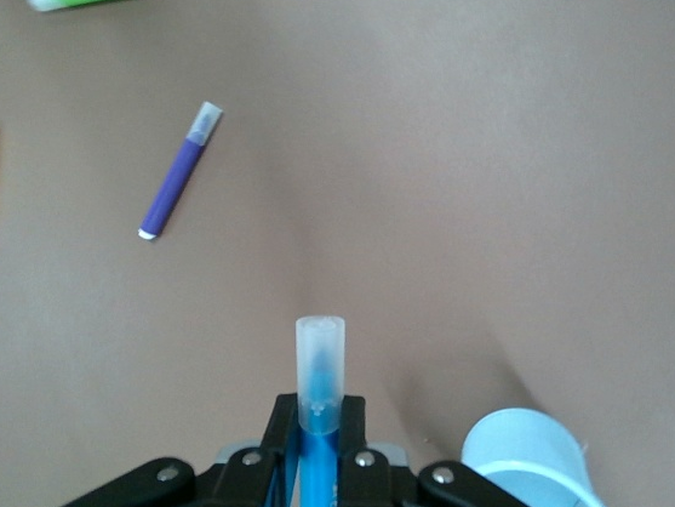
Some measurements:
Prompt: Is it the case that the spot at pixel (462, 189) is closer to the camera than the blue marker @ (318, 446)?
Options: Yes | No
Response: No

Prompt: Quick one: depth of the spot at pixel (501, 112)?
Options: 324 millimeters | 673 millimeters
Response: 324 millimeters

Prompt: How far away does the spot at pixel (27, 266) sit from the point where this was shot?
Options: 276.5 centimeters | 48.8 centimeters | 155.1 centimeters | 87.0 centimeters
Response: 48.8 centimeters

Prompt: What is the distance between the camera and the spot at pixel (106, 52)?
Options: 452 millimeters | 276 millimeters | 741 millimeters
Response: 452 millimeters

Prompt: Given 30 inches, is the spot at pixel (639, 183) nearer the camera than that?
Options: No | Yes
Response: Yes

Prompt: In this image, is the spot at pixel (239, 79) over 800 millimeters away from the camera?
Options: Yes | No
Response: No

